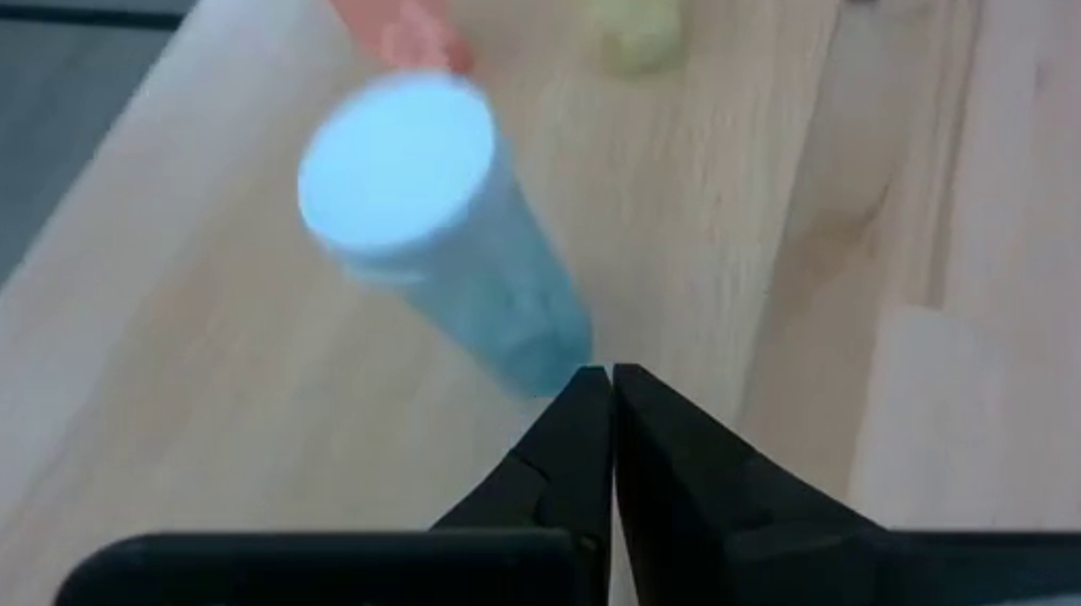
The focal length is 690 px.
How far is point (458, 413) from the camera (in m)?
0.13
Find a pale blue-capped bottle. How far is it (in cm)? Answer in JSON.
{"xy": [416, 209], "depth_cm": 7.8}
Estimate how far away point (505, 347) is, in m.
0.11
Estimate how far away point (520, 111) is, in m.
0.16
